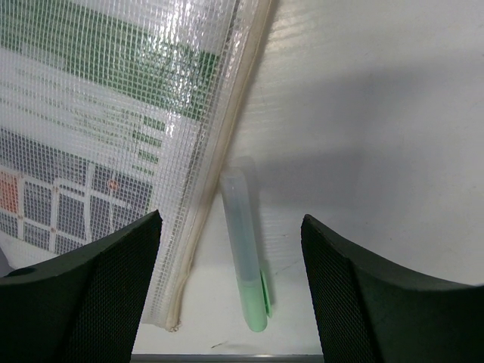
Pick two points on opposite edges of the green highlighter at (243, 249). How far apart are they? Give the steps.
True size ≈ 1.5 cm
Edge pixels: (232, 252), (255, 247)
Apparent size = sqrt((255 - 232)^2 + (252 - 247)^2) = 24 px
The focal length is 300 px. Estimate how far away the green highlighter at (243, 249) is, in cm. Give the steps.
Distance = focal length * true size / apparent size = 300 * 1.5 / 24 = 18.8 cm
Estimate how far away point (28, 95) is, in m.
0.185
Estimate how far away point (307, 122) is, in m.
0.172
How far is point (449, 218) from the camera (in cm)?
17.7
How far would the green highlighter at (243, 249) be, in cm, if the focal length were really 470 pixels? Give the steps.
Distance = focal length * true size / apparent size = 470 * 1.5 / 24 = 29.4 cm
